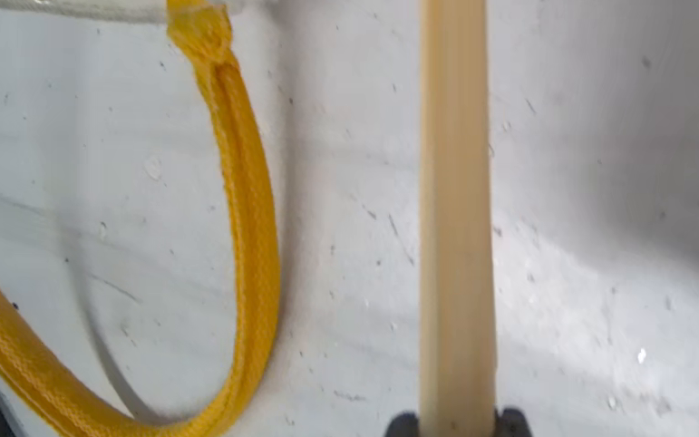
Q1. Is the surface at (208,212) out past 17cm from the camera? Reply YES or NO.
A1. YES.

Q2. How far is the surface at (351,325) from me, looking through this camera?
A2. 19.0cm.

Q3. Report the depth value at the surface at (199,229).
A3. 23.5cm.

Q4. I need the actual distance from the surface at (195,282) to the surface at (49,365), not the on-screen one.
A4. 8.6cm.

Q5. Tell me if the surface at (121,78) is beyond 20cm from the camera. Reply YES or NO.
A5. YES.

Q6. Distance of the surface at (208,212) relative to the surface at (121,78)?
A6. 6.7cm.

Q7. Calculate the distance from the surface at (353,351) to the surface at (351,325).
A7. 0.7cm.

